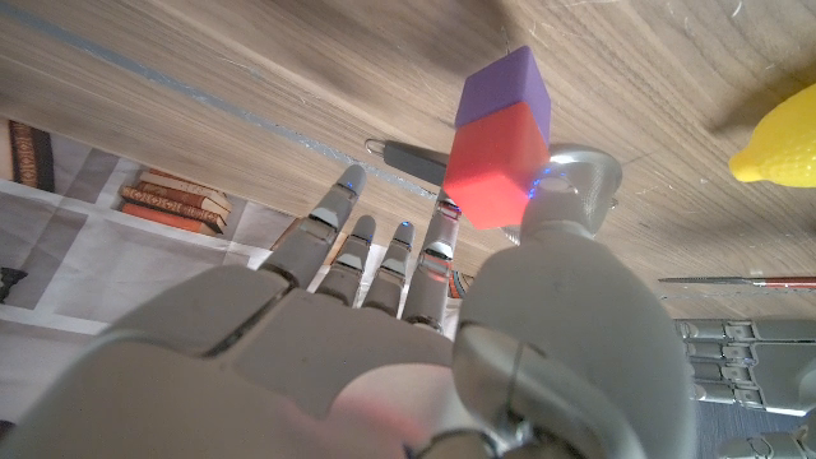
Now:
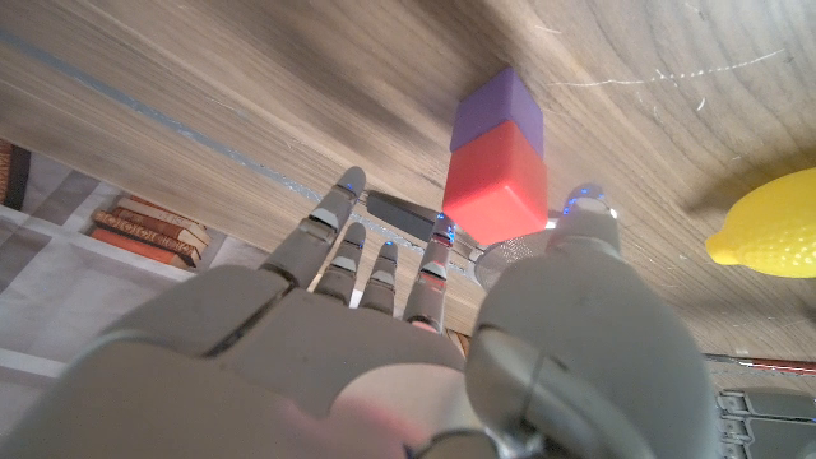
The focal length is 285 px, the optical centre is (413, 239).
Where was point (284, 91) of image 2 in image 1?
[296, 41]
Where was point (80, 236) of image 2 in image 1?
[113, 212]
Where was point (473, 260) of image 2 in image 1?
hidden
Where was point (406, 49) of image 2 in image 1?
out of view
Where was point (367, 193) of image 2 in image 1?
[384, 143]
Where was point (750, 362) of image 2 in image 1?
[763, 282]
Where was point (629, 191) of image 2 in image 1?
[652, 116]
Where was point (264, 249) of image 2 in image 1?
[285, 212]
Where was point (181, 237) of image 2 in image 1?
[204, 206]
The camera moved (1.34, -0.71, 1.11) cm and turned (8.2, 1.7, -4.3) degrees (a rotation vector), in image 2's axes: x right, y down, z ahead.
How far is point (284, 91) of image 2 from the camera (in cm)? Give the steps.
In image 1: (296, 41)
Lens distortion: small, but non-square pixels can throw off triangulation
Estimated depth ≈ 21.7 cm
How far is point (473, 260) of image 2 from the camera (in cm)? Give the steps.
In image 1: hidden, so can't triangulate
Estimated depth ≈ 30.0 cm
